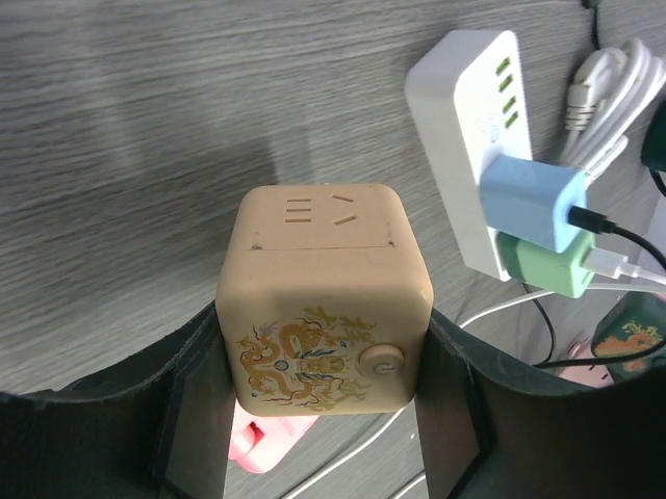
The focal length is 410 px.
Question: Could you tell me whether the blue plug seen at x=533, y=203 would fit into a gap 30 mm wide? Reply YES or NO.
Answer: NO.

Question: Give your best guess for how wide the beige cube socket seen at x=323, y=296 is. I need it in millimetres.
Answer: About 55 mm.

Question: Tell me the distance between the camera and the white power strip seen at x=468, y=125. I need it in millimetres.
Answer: About 193 mm.

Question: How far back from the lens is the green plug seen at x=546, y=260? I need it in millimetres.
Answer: About 227 mm.

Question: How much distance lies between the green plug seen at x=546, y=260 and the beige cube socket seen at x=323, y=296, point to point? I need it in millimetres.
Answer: About 176 mm.

